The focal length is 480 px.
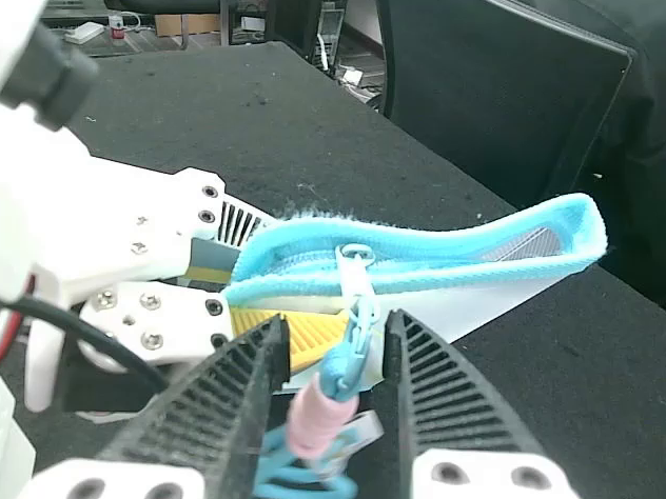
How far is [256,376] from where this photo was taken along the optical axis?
10.7 cm

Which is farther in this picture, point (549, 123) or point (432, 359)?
point (549, 123)

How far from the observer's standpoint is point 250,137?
0.497m

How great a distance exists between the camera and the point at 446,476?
0.080 meters

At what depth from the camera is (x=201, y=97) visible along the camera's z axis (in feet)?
1.742

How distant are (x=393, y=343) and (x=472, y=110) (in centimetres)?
64.5

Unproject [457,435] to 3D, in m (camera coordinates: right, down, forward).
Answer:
(0.023, 0.034, 0.088)

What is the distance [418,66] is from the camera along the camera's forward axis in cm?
72.6

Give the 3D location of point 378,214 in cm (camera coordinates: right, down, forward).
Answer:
(4.3, -3.3, 45.2)

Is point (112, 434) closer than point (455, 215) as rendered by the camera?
Yes

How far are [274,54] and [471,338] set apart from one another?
1.519ft

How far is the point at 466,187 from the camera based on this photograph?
509 mm

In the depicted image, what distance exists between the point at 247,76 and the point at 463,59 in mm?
302

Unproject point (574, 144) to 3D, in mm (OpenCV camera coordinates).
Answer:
(310, -134, 618)

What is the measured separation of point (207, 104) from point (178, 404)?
1.576 ft

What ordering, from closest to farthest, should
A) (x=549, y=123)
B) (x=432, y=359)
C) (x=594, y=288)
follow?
1. (x=432, y=359)
2. (x=594, y=288)
3. (x=549, y=123)

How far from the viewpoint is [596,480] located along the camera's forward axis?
12.30 inches

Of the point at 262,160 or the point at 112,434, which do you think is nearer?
the point at 112,434

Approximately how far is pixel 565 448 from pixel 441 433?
0.288 m

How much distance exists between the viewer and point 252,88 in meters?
0.564

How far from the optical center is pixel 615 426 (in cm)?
34.2

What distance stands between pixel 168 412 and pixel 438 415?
5.2cm

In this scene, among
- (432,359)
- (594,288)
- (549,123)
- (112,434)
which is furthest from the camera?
(549,123)
